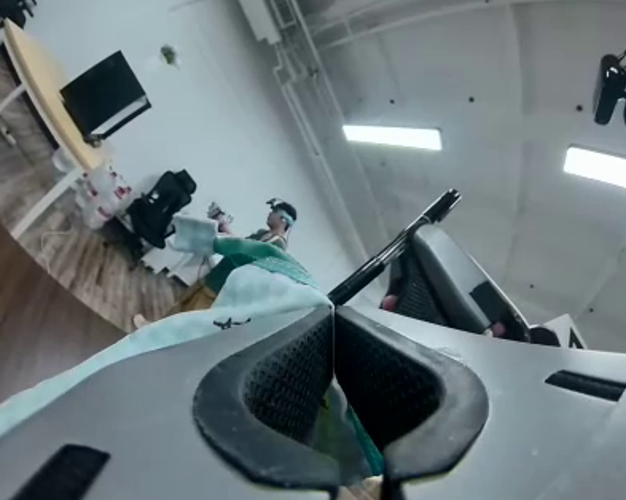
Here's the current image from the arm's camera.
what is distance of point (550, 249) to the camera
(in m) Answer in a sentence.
I'd say 2.43 m.
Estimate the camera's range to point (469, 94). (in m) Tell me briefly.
About 1.83 m from the camera.
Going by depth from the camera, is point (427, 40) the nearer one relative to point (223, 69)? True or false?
true
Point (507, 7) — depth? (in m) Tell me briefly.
Roughly 0.91 m.
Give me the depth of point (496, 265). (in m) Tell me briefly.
About 3.51 m.
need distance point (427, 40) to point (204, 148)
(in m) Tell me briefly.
Somewhere around 2.95 m.
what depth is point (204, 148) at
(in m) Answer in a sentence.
I'd say 2.82 m.
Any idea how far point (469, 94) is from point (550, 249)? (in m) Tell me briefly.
Approximately 2.34 m.
